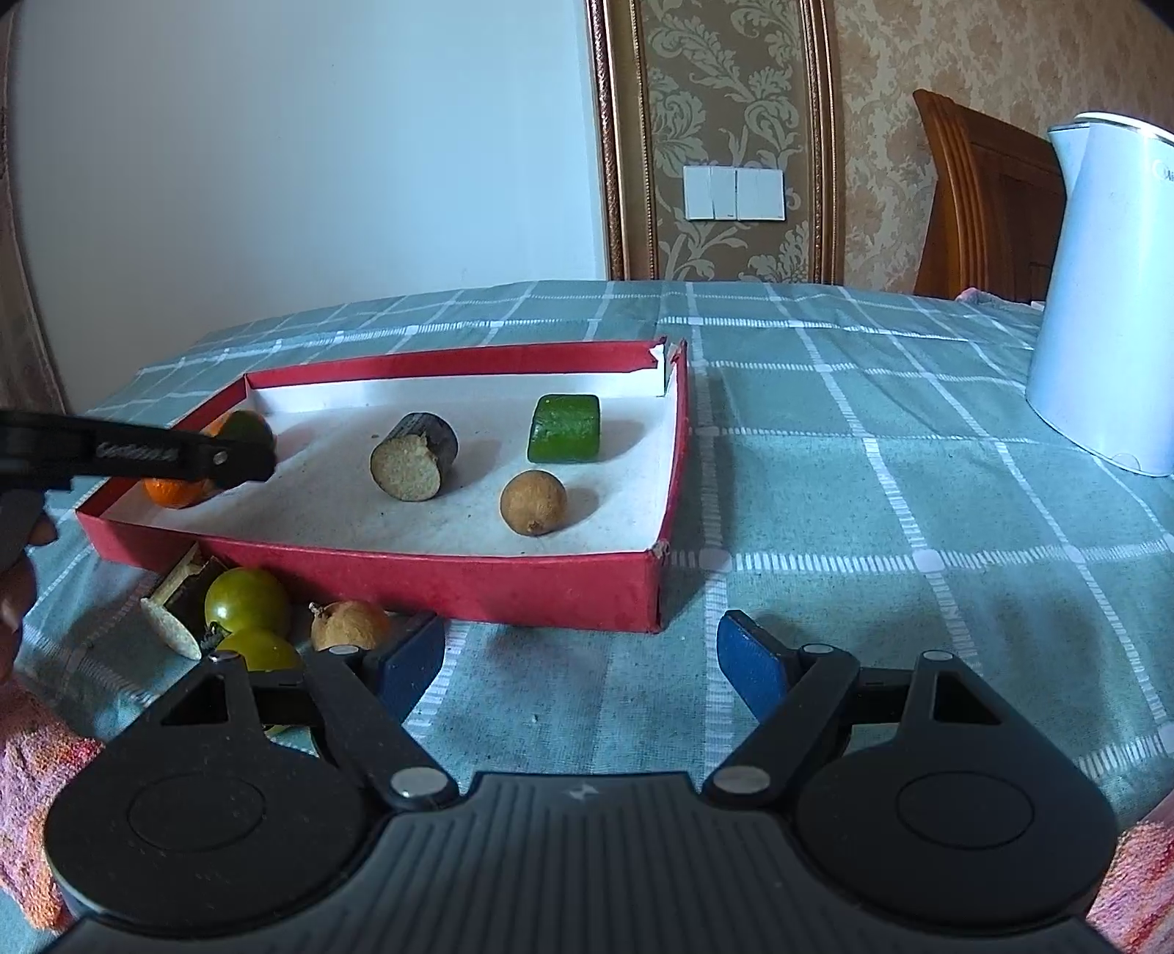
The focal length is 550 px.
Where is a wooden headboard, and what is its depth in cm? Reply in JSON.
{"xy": [996, 216], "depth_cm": 72.3}
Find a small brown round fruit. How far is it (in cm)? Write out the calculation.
Position in the image: (532, 498)
Edges: (500, 503), (566, 503)
Apparent size = 566 - 500 = 66 px
True size ~ 2.7 cm
Distance = focal length * true size / apparent size = 550 * 2.7 / 66 = 22.5 cm
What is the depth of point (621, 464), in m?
0.261
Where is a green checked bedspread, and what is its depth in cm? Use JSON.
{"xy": [878, 498], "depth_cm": 22.7}
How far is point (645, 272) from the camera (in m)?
0.806
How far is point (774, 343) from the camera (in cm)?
40.1
